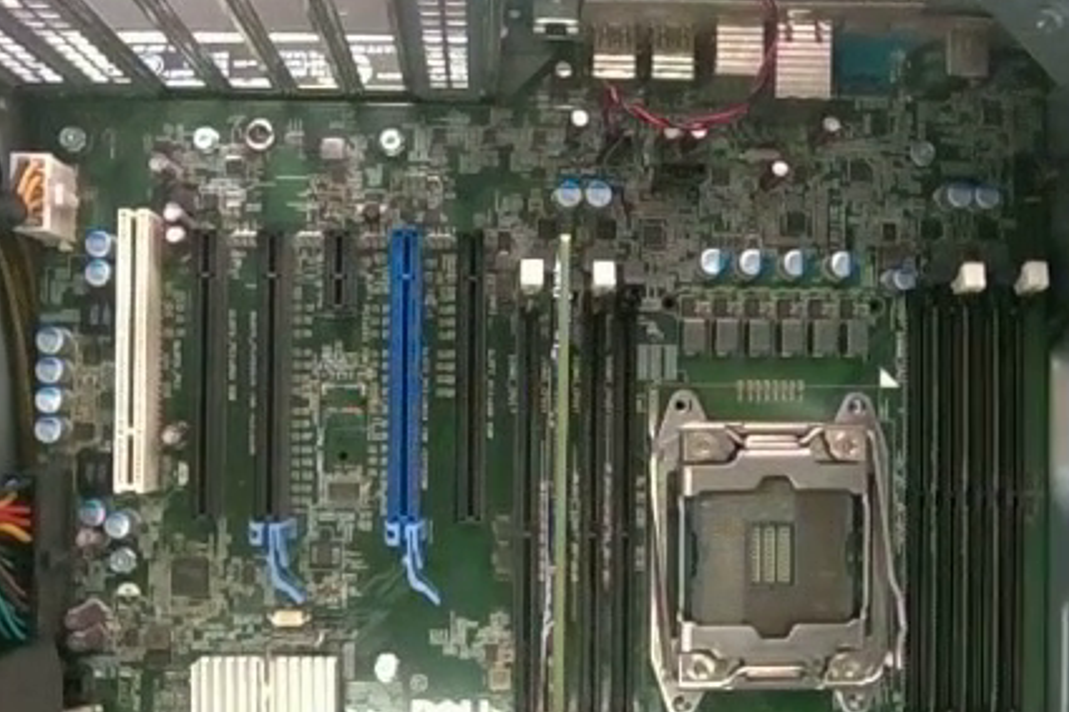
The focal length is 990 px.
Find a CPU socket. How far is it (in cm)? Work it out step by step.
Position in the image: (778, 595)
Edges: (777, 423), (777, 688)
Apparent size = 688 - 423 = 265 px
Actual size: about 8.3 cm
Depth = focal length * actual size / apparent size = 990 * 8.3 / 265 = 31.0 cm
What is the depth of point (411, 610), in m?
0.313
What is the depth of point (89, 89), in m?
0.305
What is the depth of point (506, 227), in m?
0.316
